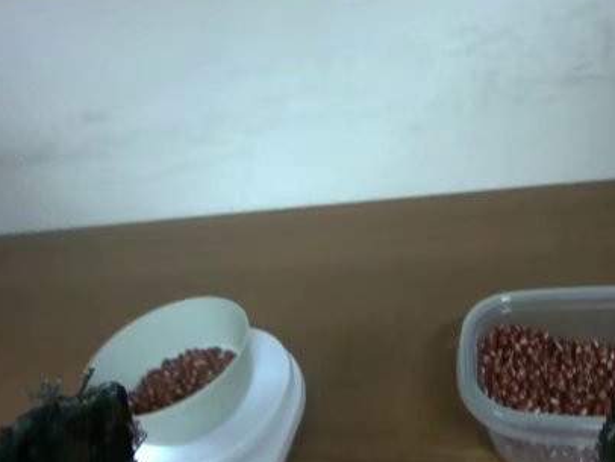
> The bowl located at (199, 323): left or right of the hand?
Looks like left.
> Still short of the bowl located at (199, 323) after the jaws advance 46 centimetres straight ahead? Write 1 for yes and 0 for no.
0
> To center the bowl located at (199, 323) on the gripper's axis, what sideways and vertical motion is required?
Shift 14.7 centimetres left and 16.7 centimetres down.
